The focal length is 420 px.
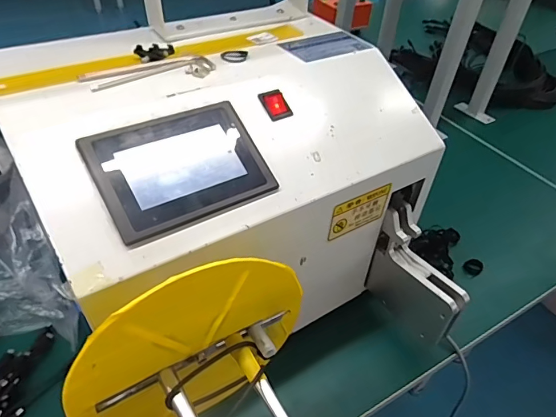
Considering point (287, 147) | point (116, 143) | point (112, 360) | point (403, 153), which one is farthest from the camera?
point (403, 153)

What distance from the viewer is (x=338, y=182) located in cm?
39.7

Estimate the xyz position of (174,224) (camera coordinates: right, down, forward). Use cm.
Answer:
(-8.2, 1.3, 33.3)

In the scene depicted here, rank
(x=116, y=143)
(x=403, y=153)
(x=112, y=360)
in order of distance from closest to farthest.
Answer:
(x=112, y=360) < (x=116, y=143) < (x=403, y=153)

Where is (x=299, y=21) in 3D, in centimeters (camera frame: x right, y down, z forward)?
(2.8, -23.2, 54.4)

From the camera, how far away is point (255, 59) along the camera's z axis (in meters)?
0.456

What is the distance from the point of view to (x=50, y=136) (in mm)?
338

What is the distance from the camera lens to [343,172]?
15.95 inches

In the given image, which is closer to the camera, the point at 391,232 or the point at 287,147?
the point at 287,147

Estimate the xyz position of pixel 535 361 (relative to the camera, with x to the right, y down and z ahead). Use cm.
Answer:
(83.9, 50.1, 129.4)

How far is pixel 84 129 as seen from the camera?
0.348 m

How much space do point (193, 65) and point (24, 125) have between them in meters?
0.165

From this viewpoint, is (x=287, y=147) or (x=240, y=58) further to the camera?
(x=240, y=58)

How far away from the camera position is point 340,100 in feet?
1.452

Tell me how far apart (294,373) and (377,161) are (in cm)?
40.9

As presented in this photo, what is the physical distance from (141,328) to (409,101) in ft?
1.206

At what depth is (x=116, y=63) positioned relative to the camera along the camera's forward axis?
42.4 cm

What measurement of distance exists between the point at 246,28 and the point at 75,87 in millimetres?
220

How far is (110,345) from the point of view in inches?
10.64

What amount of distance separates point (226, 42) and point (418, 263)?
33.5cm

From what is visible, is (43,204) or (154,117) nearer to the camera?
(43,204)

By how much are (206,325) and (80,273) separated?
98mm

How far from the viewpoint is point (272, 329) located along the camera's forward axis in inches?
14.94
